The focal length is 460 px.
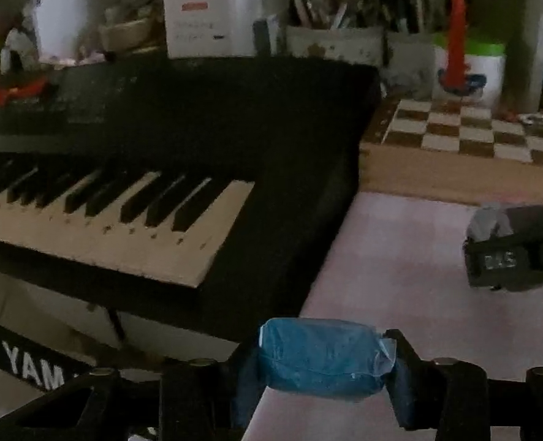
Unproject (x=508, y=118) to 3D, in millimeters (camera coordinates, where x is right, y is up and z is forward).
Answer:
(232, 103, 402)

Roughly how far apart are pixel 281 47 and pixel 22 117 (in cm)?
38.2

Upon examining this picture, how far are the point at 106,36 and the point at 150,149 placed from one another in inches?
17.01

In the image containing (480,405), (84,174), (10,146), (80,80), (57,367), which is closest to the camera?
(480,405)

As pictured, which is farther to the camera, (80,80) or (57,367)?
(57,367)

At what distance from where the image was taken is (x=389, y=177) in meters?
0.375

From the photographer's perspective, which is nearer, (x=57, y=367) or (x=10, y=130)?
(x=10, y=130)

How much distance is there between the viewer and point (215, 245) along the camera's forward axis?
1.045ft

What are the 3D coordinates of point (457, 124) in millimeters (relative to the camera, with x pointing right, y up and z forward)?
(171, 91, 394)

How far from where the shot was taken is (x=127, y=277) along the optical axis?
314 millimetres

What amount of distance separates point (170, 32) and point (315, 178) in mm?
440

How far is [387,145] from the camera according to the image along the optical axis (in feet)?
1.196

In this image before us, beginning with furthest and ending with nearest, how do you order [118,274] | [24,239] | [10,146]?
1. [10,146]
2. [24,239]
3. [118,274]

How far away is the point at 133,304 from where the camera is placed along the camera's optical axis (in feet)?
1.029

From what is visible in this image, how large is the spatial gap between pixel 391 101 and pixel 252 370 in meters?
0.397

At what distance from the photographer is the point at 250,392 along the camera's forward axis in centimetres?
11.5

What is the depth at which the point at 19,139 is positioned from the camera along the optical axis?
0.500 meters

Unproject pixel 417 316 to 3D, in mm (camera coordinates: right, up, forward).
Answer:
(87, -58, 260)

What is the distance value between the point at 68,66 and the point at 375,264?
595mm

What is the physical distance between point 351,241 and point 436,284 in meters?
0.074

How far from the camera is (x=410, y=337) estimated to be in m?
0.249

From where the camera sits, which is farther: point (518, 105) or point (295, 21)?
point (295, 21)

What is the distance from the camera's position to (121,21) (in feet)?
2.449
